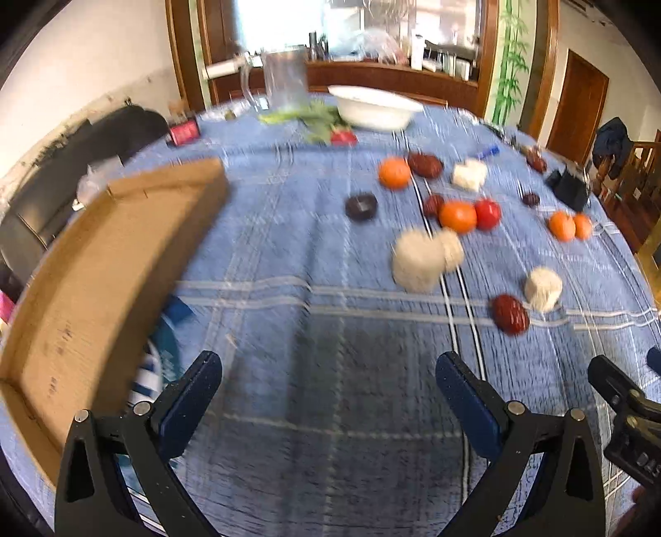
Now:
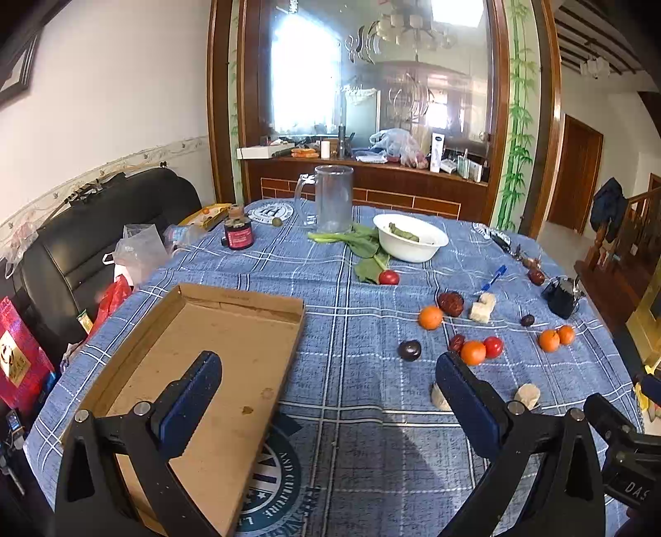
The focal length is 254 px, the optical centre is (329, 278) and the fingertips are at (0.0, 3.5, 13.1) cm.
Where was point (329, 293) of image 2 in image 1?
[268, 162]
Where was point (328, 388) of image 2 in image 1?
[239, 260]
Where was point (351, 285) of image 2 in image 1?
[295, 150]
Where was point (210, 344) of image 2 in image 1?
[124, 235]
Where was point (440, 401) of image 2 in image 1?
[408, 278]
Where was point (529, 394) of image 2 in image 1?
[547, 282]
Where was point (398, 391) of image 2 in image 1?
[339, 260]
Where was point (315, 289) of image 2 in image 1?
[252, 160]
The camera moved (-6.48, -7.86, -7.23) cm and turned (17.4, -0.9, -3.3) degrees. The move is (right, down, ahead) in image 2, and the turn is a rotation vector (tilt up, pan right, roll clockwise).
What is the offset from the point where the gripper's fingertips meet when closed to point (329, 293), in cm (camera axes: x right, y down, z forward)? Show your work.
Match in image 1: (268, 162)
Lens distortion: too large to triangulate
Estimated depth ≈ 38.9 cm
Right of the camera = (x − centre x) × depth / focal length = (329 − 329) × 38.9 / 254 = 0.0 cm
Down from the camera = (y − centre y) × depth / focal length = (293 − 278) × 38.9 / 254 = 2.3 cm
From the fingertips = (right, down, depth) − fingertips = (0.0, 2.3, 38.9) − (0.0, 3.5, 13.1) = (0.0, -1.2, 25.8) cm
Between the fingers? no
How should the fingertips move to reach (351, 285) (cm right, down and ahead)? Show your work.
Match in image 1: (295, 150)
Lens distortion: too large to triangulate
Estimated depth ≈ 38.7 cm
Right of the camera = (x − centre x) × depth / focal length = (351 − 329) × 38.7 / 254 = 3.4 cm
Down from the camera = (y − centre y) × depth / focal length = (285 − 278) × 38.7 / 254 = 1.1 cm
From the fingertips = (right, down, depth) − fingertips = (3.4, 1.1, 38.7) − (0.0, 3.5, 13.1) = (3.4, -2.4, 25.6) cm
Between the fingers? no
